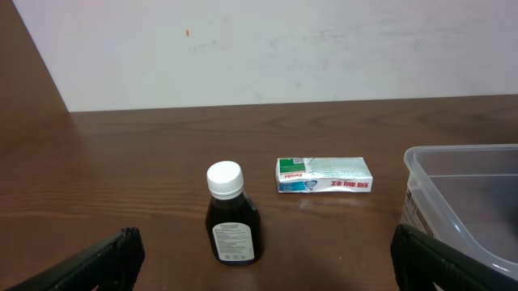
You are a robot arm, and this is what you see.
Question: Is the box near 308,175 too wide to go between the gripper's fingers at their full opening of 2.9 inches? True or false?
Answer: false

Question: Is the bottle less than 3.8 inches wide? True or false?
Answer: true

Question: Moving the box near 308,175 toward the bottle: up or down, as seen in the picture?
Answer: down

